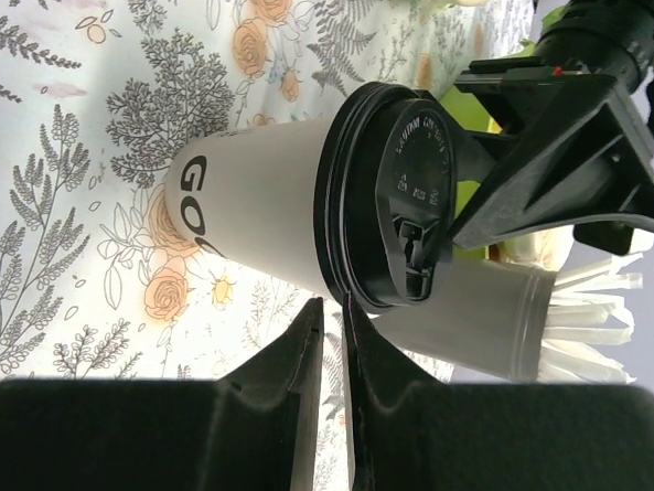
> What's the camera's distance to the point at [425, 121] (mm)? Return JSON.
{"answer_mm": 166}
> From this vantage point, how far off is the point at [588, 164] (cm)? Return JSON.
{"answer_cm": 18.6}
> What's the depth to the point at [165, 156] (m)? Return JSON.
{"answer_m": 0.217}
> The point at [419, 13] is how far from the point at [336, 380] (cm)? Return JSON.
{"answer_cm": 35.8}
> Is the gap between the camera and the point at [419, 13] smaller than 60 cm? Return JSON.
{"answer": true}
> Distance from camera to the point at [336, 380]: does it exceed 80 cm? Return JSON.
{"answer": false}
